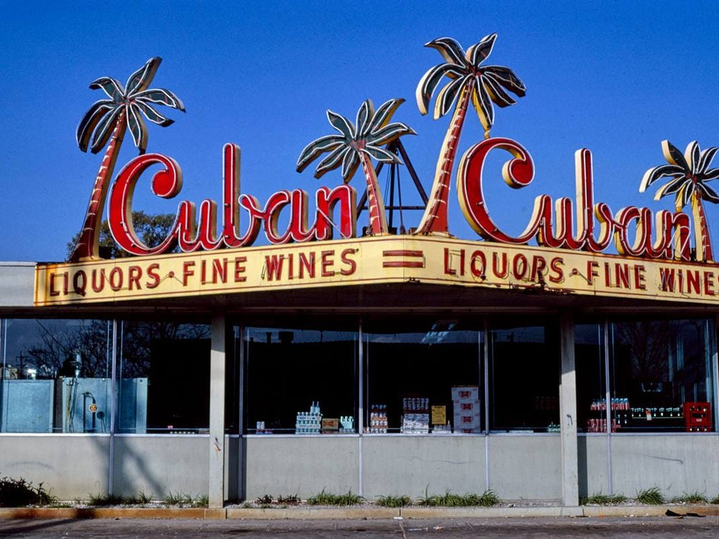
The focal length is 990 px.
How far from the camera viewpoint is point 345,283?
52.4ft

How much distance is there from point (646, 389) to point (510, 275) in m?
5.05

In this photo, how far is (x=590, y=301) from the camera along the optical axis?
18.1 m

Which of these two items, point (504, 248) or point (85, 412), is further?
point (85, 412)

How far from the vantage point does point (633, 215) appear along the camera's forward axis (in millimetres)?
18161

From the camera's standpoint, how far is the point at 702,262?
18536mm

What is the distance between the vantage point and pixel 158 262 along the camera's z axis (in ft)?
57.3

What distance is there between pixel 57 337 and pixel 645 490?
11887 mm

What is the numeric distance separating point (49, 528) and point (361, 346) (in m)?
6.62

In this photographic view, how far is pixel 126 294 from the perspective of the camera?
1771cm

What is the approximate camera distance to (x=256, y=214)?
17.1m

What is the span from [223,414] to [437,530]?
472 cm

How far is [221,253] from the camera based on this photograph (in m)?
17.0

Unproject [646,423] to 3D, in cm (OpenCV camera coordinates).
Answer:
(567, 304, 1953)

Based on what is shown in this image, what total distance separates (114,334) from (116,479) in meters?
2.82

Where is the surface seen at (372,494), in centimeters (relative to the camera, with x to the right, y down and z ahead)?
(26, 430, 1892)

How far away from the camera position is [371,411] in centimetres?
1944

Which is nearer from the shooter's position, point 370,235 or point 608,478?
point 370,235

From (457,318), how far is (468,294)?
2.43m

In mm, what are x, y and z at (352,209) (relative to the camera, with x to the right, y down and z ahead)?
(-124, -1003, 16518)

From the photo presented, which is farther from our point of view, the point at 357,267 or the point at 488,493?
the point at 488,493
